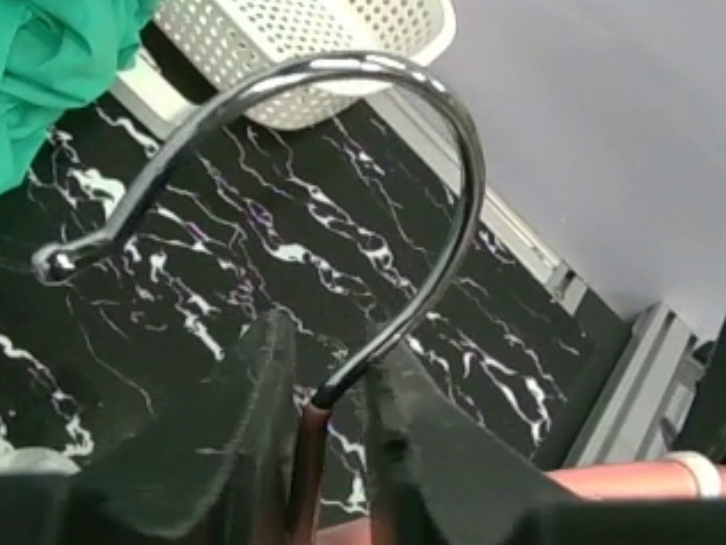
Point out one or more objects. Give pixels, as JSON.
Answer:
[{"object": "metal hook", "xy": [466, 154]}]

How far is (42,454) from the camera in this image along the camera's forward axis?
1.611 ft

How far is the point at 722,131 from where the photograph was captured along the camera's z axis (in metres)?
0.737

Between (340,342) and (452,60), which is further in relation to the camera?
(452,60)

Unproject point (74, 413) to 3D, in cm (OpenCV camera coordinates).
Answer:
(-16.5, 8.0, 51.2)

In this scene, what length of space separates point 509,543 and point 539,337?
2.342 ft

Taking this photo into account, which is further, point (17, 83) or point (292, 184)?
point (292, 184)

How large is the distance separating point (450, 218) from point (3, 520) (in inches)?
28.30

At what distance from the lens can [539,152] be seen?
0.835 metres

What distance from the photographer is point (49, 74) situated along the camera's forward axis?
1.787ft

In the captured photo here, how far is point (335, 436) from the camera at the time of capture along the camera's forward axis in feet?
1.955

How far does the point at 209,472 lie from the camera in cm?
8.3

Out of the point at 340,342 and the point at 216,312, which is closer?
the point at 216,312

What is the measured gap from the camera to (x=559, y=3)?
2.442 ft

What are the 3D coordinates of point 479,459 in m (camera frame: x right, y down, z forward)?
(0.011, 0.018, 0.088)

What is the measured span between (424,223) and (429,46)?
143mm

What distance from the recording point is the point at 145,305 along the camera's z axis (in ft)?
1.860

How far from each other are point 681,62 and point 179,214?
421 millimetres
